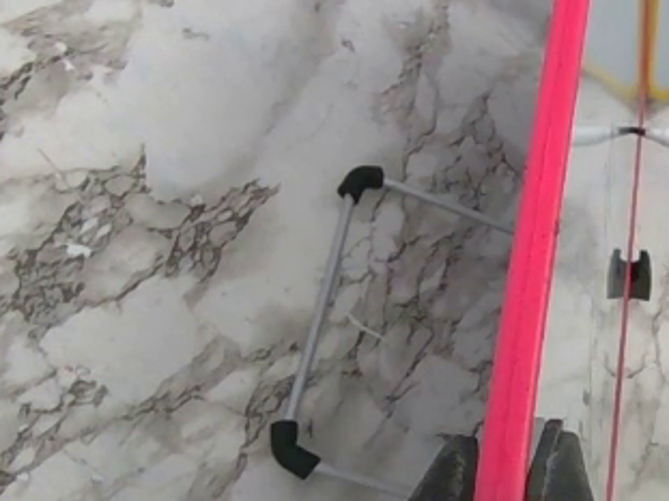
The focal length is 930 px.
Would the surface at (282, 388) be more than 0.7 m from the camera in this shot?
no

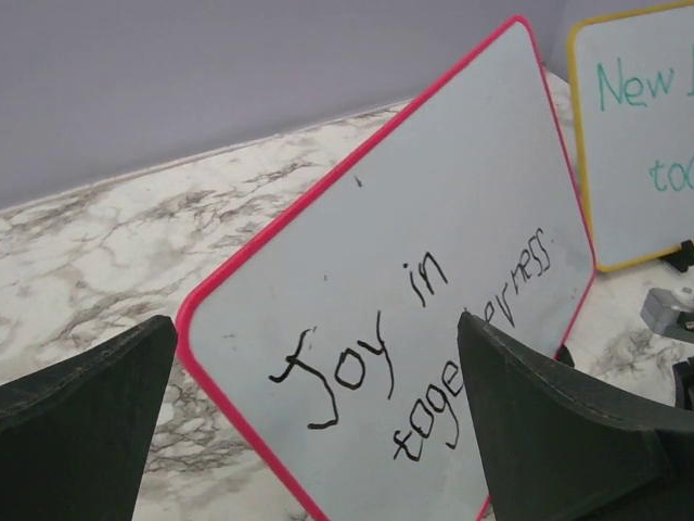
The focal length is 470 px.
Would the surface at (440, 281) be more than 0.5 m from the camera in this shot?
no

